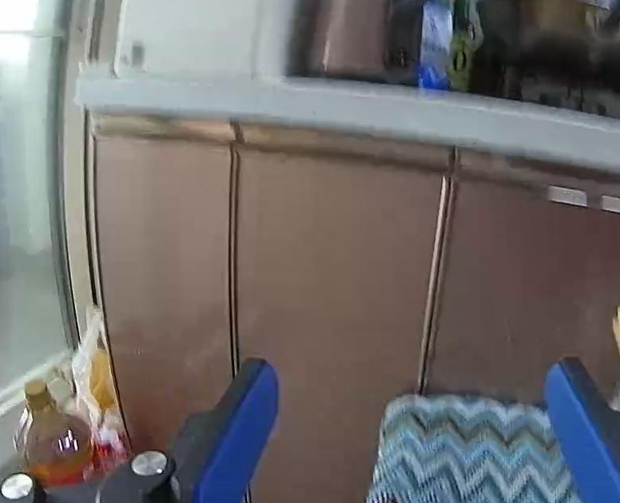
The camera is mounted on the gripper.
The camera depth at the spot at pixel (115, 328) is 763 millimeters.
Weighing the spot at pixel (411, 481) against the spot at pixel (506, 215) for camera distance, the nearer is the spot at pixel (411, 481).
The spot at pixel (108, 177) lies at roughly 678 millimeters from the camera.
The Euclidean distance from the spot at pixel (115, 328) to the spot at pixel (411, 481) measures 552 millimeters.
